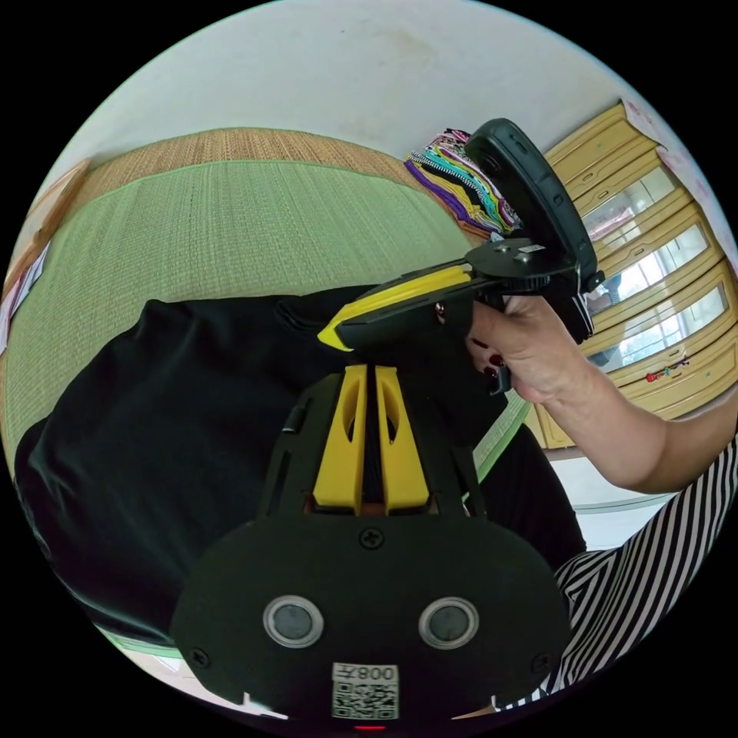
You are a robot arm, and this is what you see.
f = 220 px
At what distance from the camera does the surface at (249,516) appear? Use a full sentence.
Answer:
The camera is separated from the surface at (249,516) by 15.4 centimeters.
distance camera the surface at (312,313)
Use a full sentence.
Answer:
The distance from the camera to the surface at (312,313) is 24.3 centimeters.
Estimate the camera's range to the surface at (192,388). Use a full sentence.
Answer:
The range from the camera to the surface at (192,388) is 16.2 centimeters.
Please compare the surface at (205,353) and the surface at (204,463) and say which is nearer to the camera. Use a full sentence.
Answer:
The nearer to the camera, of the surface at (205,353) and the surface at (204,463), is the surface at (204,463).
